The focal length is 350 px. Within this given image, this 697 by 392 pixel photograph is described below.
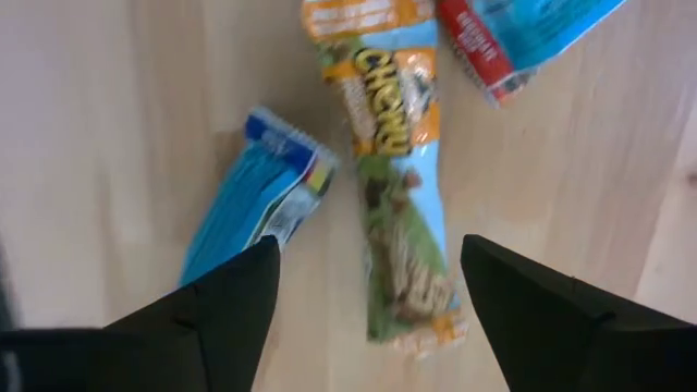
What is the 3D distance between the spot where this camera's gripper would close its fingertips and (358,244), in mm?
34

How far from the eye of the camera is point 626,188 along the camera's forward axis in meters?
0.14

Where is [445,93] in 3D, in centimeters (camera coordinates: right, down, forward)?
(3.5, -3.7, 12.6)

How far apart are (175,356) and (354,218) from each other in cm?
9.2

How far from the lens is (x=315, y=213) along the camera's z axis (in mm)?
139

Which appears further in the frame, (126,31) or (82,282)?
(82,282)

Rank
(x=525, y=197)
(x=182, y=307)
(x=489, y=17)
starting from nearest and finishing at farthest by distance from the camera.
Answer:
1. (x=182, y=307)
2. (x=489, y=17)
3. (x=525, y=197)

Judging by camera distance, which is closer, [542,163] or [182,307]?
[182,307]

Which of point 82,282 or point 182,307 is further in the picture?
point 82,282

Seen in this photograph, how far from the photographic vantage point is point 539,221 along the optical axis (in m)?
0.14

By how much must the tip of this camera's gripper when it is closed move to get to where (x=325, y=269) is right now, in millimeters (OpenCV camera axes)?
(-20, 12, 37)

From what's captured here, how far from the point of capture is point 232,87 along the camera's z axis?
12.5 centimetres

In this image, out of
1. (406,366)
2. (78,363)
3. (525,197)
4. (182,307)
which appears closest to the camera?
(78,363)

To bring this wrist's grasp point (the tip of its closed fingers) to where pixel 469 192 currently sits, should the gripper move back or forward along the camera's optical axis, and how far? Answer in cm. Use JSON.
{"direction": "forward", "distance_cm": 2.7}

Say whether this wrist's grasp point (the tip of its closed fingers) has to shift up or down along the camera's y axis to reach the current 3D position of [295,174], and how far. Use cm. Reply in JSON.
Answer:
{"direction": "up", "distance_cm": 2.5}

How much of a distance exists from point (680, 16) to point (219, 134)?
0.538 ft

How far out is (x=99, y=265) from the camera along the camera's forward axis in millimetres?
145

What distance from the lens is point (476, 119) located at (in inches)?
5.06

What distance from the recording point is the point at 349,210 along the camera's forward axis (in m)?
0.14

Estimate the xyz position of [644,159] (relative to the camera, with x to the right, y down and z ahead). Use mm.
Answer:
(112, -14, 133)

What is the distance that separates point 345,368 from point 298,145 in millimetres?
107

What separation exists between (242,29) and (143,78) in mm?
40

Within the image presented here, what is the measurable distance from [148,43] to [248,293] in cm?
9.7

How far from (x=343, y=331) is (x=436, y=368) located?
47mm

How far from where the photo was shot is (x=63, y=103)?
0.414 feet

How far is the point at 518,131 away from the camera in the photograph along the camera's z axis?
5.11 inches

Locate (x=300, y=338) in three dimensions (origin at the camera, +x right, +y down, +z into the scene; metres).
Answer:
(-0.021, 0.063, 0.155)
